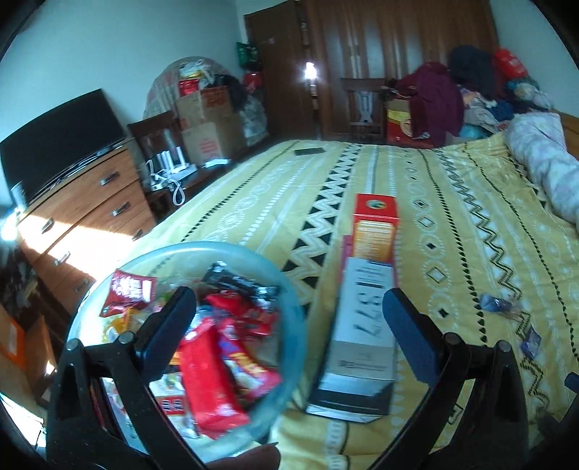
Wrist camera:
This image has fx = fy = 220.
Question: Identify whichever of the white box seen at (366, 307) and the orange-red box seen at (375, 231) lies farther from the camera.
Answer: the orange-red box

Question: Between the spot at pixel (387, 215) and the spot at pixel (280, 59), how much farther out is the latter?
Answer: about 1675 mm

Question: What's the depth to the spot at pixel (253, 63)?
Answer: about 2090 mm

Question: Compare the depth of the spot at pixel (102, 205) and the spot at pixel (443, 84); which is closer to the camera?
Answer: the spot at pixel (102, 205)

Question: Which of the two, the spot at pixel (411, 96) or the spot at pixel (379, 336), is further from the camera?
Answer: the spot at pixel (411, 96)

